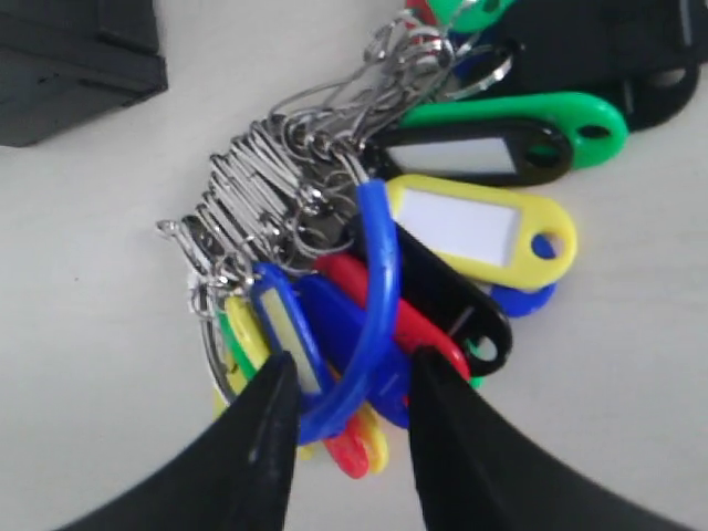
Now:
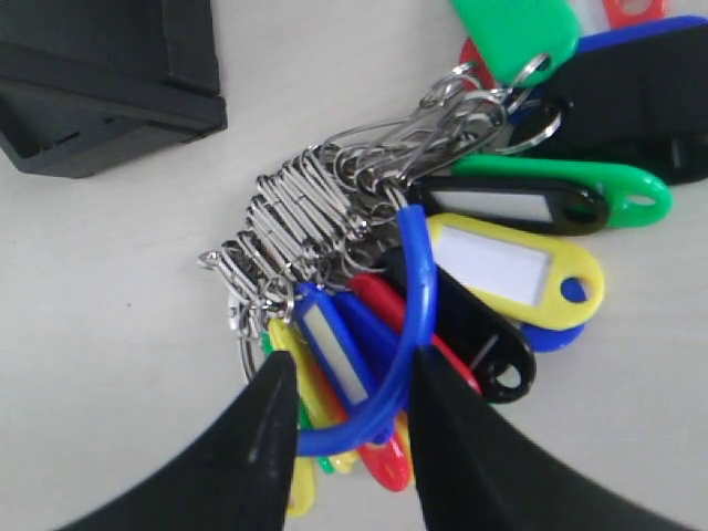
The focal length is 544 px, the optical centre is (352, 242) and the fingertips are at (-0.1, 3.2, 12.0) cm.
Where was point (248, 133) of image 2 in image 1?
[191, 95]
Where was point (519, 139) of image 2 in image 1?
[470, 81]
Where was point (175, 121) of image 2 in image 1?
[111, 80]
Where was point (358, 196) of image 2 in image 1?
[311, 166]
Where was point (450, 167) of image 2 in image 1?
[403, 118]
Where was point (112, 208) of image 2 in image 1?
[57, 178]
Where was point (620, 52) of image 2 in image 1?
out of view
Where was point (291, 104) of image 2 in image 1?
[234, 63]
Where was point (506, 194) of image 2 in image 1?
[463, 141]
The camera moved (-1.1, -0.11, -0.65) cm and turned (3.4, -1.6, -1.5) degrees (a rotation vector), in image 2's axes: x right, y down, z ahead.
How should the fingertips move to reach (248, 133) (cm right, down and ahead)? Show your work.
Match in image 1: (191, 95)
Lens distortion: small
Without the rotation = (191, 95) rotated by (-3.4, 1.6, 1.5) degrees = (213, 126)
Parallax in x = 213 - 248 = -35 px
Pixels from centre = 213 - 352 = -139 px
Depth = (focal length · move right - pixels from centre · move ahead) / parallax = (544 · (-1.1) - (-139) · (-0.65)) / (-35) = (-598.4 - 90.35) / (-35) = -688.75 / (-35) = 19.7 cm
Right of the camera = (x - centre x) · depth / focal length = (248 - 352) · 19.7 / 544 = -3.8 cm
Down from the camera = (y - centre y) · depth / focal length = (133 - 242) · 19.7 / 544 = -3.9 cm
Offset = (right, down, depth) - fingertips = (-3.8, -3.9, 19.7) - (-0.1, 3.2, 12.0) = (-3.7, -7.1, 7.7) cm
Between the fingers? no
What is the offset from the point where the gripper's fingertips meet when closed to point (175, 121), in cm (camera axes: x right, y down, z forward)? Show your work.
Match in image 1: (111, 80)
Lens distortion: small
Without the rotation = (111, 80) rotated by (-3.4, 1.6, 1.5) degrees = (136, 110)
Parallax in x = 136 - 175 = -39 px
Pixels from centre = 136 - 352 = -216 px
Depth = (focal length · move right - pixels from centre · move ahead) / parallax = (544 · (-1.1) - (-216) · (-0.65)) / (-39) = (-598.4 - 140.4) / (-39) = -738.8 / (-39) = 18.9 cm
Right of the camera = (x - centre x) · depth / focal length = (175 - 352) · 18.9 / 544 = -6.1 cm
Down from the camera = (y - centre y) · depth / focal length = (121 - 242) · 18.9 / 544 = -4.2 cm
Offset = (right, down, depth) - fingertips = (-6.1, -4.2, 18.9) - (-0.1, 3.2, 12.0) = (-6.0, -7.4, 6.9) cm
Between the fingers? no
